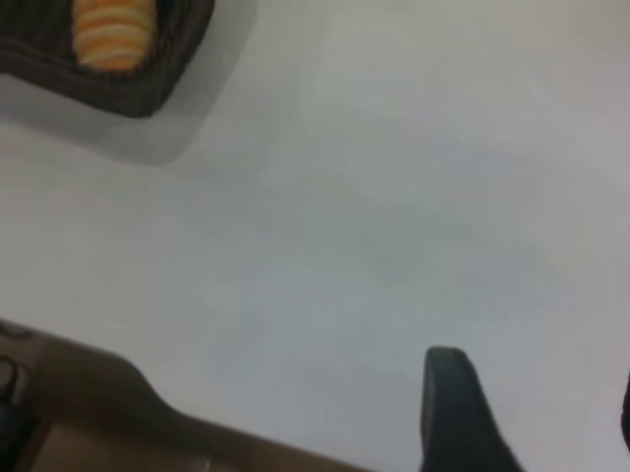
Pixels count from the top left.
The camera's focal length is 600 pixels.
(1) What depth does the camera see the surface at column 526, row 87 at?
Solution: 0.531 m
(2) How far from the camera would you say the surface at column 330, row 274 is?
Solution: 0.452 m
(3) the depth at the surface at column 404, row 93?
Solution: 0.522 m
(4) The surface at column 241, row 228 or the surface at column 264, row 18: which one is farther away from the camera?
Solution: The surface at column 264, row 18
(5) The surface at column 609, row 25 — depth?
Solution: 0.565 m
